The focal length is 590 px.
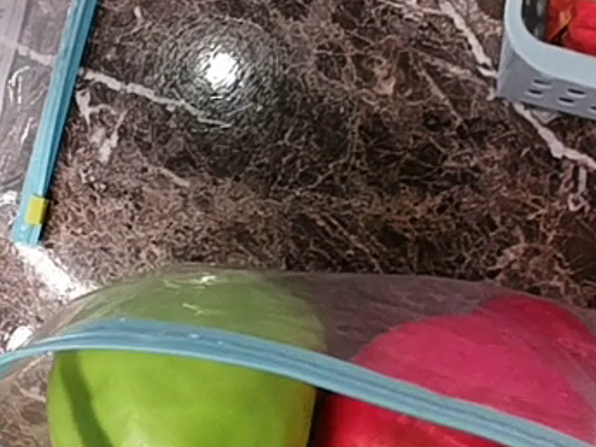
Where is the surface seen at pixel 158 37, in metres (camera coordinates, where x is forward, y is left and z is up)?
(0.289, 0.073, 0.096)

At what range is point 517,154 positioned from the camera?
255 mm

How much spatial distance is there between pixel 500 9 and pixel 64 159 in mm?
232

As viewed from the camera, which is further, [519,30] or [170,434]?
[519,30]

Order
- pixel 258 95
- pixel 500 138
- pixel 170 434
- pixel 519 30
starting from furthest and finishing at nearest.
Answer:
pixel 258 95 > pixel 500 138 > pixel 519 30 > pixel 170 434

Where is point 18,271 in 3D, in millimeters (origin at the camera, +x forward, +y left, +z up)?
(293, 150, -26)

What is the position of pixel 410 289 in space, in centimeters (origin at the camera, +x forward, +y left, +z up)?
(22.8, -4.4, -2.6)

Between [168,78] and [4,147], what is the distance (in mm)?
102

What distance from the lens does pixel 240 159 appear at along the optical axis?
276 mm

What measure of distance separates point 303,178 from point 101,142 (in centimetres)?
10.7

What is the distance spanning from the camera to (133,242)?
0.926 ft

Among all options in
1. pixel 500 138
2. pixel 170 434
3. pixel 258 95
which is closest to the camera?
pixel 170 434

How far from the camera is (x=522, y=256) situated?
9.88 inches

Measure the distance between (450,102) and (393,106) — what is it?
2.6 cm

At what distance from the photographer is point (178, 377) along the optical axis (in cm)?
12.0

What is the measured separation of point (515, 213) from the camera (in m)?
0.25

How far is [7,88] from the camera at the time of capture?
11.87 inches

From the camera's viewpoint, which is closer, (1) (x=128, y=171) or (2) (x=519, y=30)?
(2) (x=519, y=30)

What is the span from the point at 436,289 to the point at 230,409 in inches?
5.22

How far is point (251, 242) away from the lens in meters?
0.27

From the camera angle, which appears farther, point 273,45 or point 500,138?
point 273,45

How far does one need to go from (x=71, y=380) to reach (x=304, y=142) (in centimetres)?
17.1

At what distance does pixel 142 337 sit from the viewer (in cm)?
9.6
